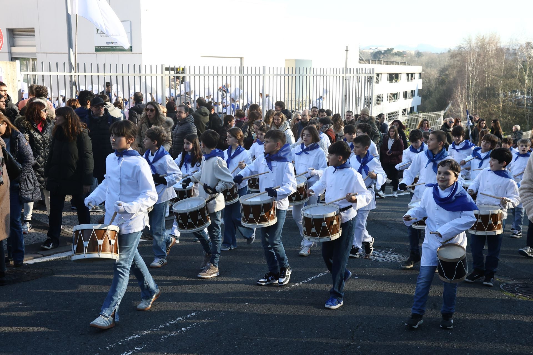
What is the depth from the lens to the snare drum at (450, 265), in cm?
500.0
